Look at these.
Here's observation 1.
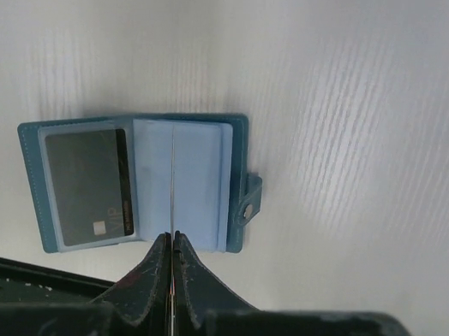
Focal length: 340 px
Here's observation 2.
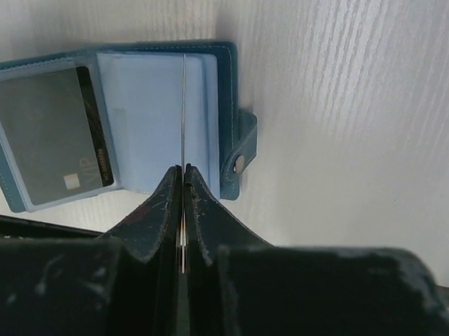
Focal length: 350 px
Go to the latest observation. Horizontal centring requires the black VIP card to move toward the right.
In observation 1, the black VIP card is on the left.
